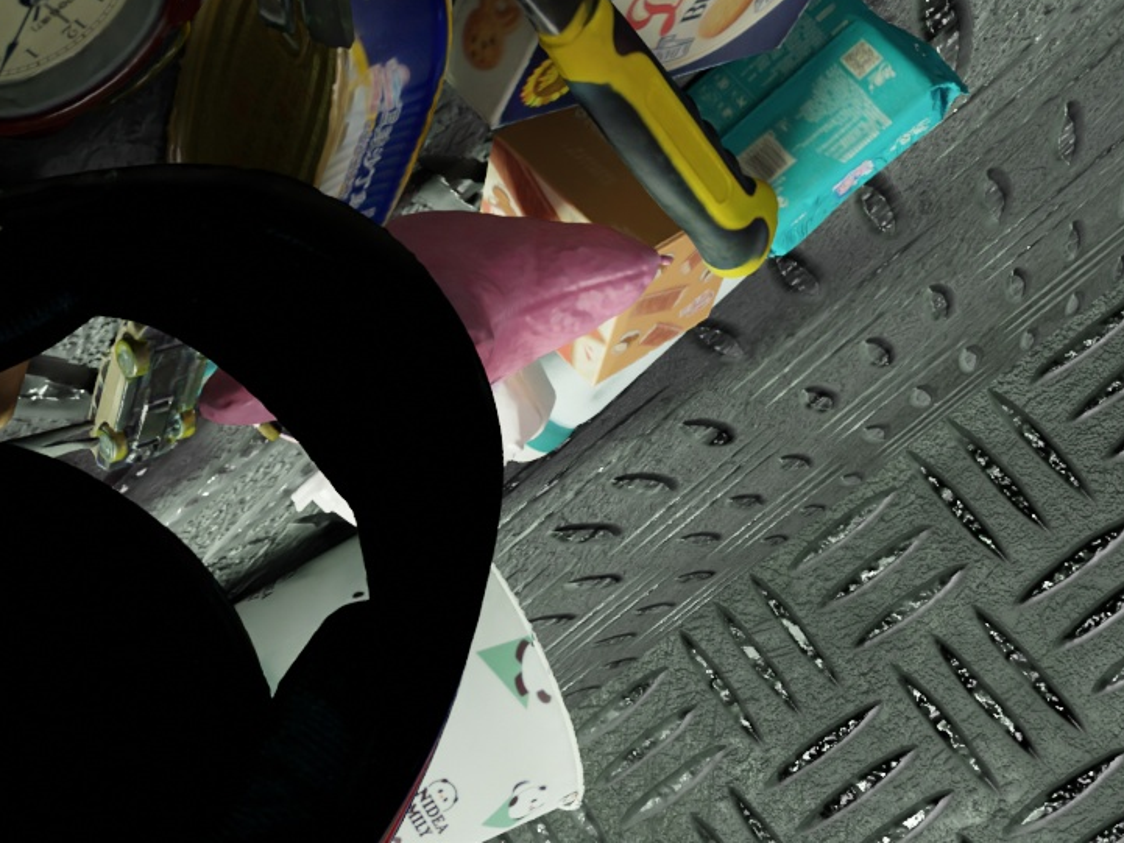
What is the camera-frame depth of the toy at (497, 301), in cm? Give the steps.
Edge pixels: (210, 379), (635, 301)
Real span parallel to the image plane ≈ 16.7 cm
Span in the image = sqrt((635 - 210)^2 + (379 - 301)^2) = 432 px
Focal length ≈ 1430 px
Distance from the camera = focal length * real span / span in the image = 1430 * 16.7 / 432 = 55.3 cm
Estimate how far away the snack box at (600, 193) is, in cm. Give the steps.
Edge pixels: (494, 136), (664, 345)
Real span parallel to the image plane ≈ 12.5 cm
Span in the image = sqrt((664 - 494)^2 + (345 - 136)^2) = 269 px
Distance from the camera = focal length * real span / span in the image = 1430 * 12.5 / 269 = 66.4 cm
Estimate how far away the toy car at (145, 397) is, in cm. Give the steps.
Edge pixels: (155, 329), (110, 471)
Real span parallel to the image plane ≈ 6.2 cm
Span in the image = sqrt((155 - 110)^2 + (471 - 329)^2) = 149 px
Distance from the camera = focal length * real span / span in the image = 1430 * 6.2 / 149 = 59.5 cm
